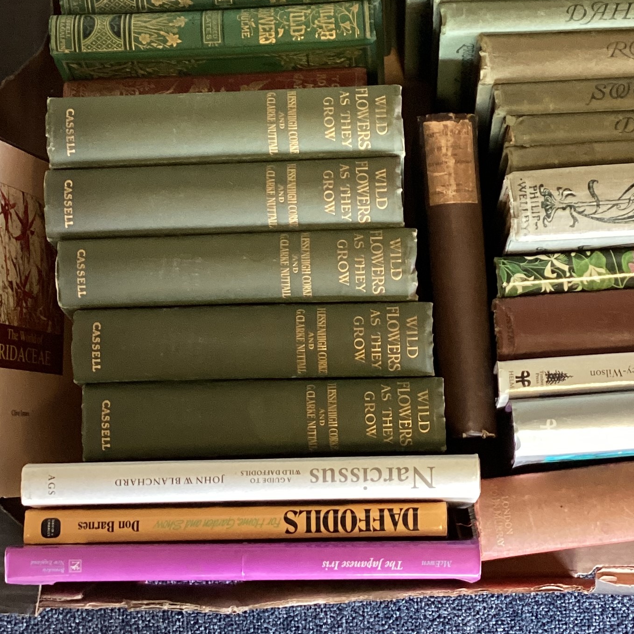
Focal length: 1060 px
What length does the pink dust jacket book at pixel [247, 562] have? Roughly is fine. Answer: ~231 mm.
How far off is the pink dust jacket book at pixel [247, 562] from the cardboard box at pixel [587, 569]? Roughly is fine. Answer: ~216 mm.
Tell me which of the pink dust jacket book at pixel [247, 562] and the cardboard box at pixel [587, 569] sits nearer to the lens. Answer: The pink dust jacket book.
